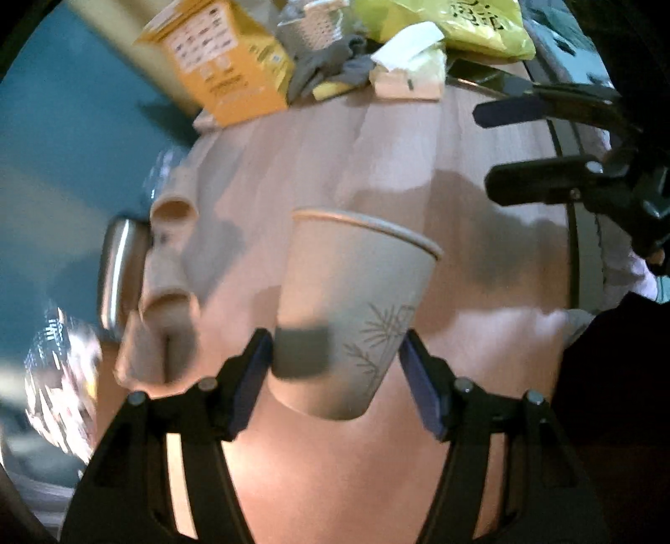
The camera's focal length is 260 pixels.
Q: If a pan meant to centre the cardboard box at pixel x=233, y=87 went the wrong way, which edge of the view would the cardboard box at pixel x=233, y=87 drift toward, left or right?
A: left
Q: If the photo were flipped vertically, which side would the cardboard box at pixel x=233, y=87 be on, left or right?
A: left
